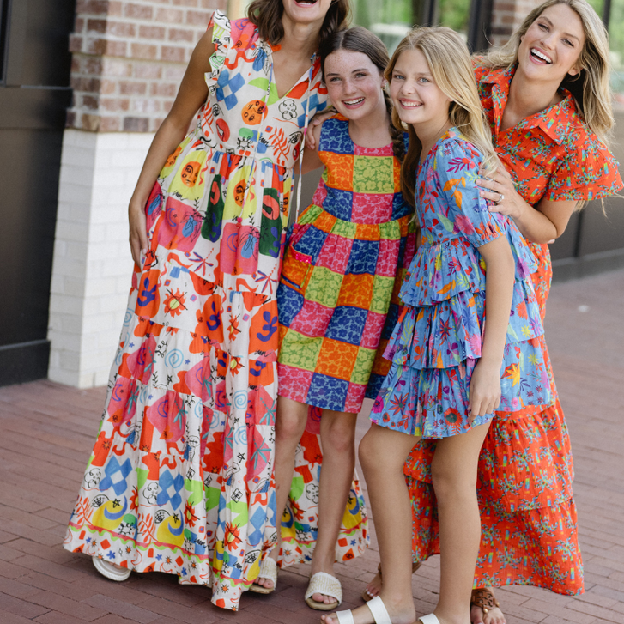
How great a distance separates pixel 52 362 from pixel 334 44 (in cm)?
264

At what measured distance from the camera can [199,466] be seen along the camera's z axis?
337cm

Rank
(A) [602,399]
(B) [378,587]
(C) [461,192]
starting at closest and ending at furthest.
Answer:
(C) [461,192], (B) [378,587], (A) [602,399]

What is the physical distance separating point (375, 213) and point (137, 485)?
1.03 metres

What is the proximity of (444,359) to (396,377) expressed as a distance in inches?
6.8

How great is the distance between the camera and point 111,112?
5.19m

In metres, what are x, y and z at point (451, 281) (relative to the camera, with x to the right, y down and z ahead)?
(0.36, -0.08, 3.03)

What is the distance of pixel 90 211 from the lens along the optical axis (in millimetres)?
5214

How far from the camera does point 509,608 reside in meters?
3.68

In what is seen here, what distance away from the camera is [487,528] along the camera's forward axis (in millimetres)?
3426

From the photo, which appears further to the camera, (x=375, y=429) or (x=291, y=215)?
(x=291, y=215)

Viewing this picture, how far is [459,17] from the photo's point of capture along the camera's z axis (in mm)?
8347

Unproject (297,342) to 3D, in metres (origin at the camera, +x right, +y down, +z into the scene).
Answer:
(-0.04, 0.09, 3.35)

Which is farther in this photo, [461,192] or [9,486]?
[9,486]

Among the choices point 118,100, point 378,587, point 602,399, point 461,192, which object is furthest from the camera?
point 602,399

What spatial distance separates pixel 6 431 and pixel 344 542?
5.54 feet

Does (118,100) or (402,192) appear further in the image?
(118,100)

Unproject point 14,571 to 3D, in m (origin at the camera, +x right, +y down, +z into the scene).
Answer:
(-0.86, 0.75, 3.48)

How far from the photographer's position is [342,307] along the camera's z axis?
3.32m

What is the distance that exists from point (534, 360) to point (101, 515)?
4.36 feet

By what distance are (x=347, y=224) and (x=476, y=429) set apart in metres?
0.67

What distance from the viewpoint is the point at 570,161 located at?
3192 mm

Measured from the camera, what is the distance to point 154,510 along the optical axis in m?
3.41
